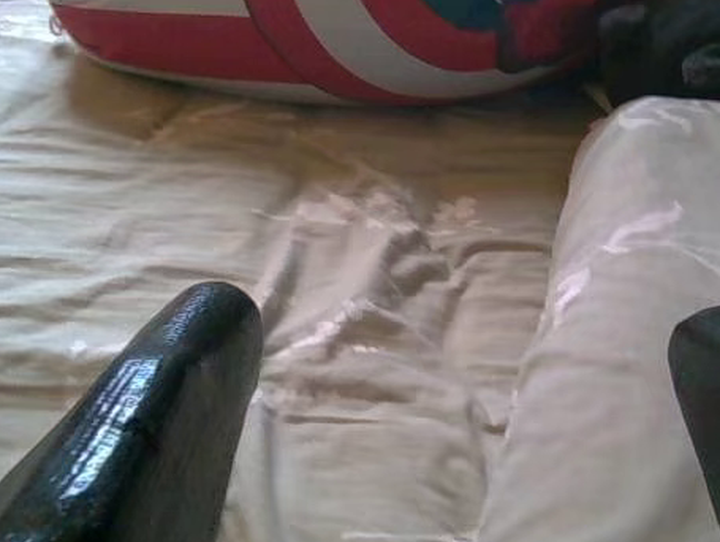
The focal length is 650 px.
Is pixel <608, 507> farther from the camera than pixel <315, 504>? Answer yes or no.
no
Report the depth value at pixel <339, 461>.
approximately 319 millimeters
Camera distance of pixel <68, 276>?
approximately 428 millimeters
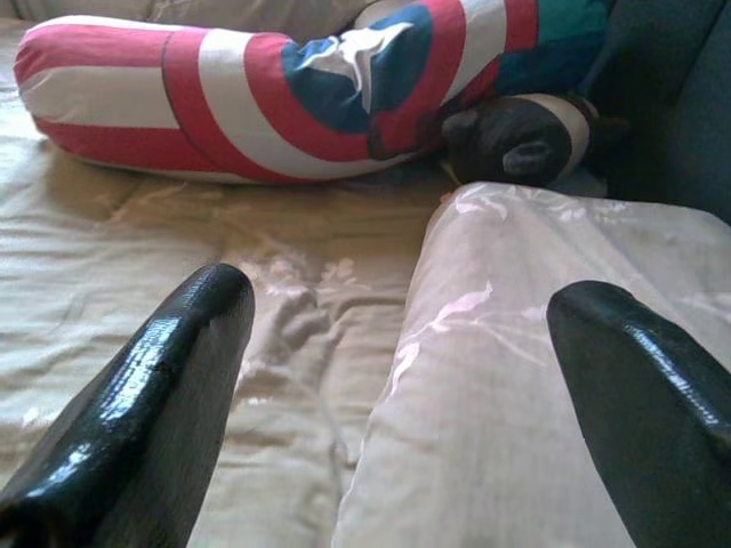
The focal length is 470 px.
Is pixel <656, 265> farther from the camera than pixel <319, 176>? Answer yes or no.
no
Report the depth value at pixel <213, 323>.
approximately 75 millimeters
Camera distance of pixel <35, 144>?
approximately 631 millimeters
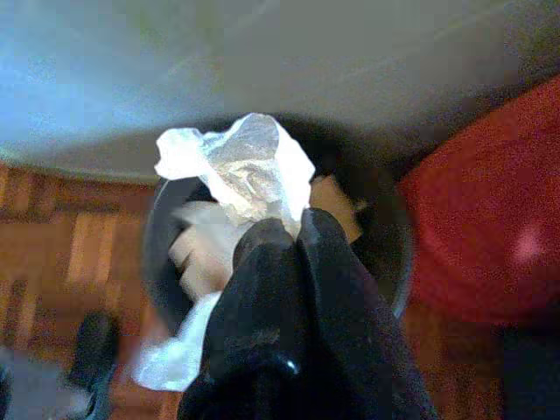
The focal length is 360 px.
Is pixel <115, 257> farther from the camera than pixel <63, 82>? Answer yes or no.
yes
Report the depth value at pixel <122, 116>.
approximately 416 millimeters
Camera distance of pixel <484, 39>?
approximately 257 millimeters
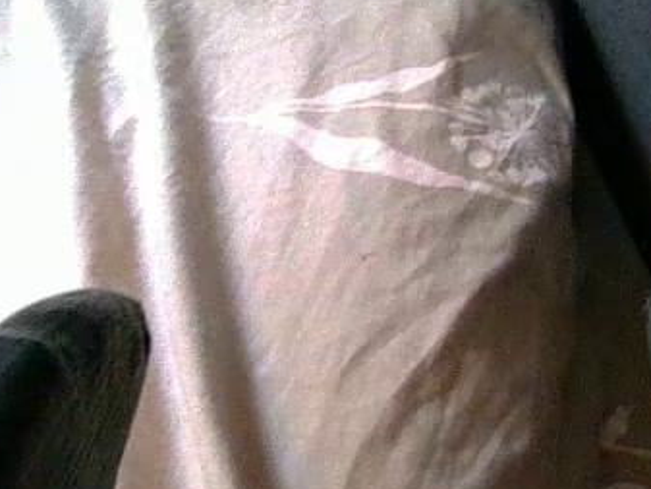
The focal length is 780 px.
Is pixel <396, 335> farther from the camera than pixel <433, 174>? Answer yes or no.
no
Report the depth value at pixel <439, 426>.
approximately 182 millimeters
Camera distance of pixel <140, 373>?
approximately 104 millimeters
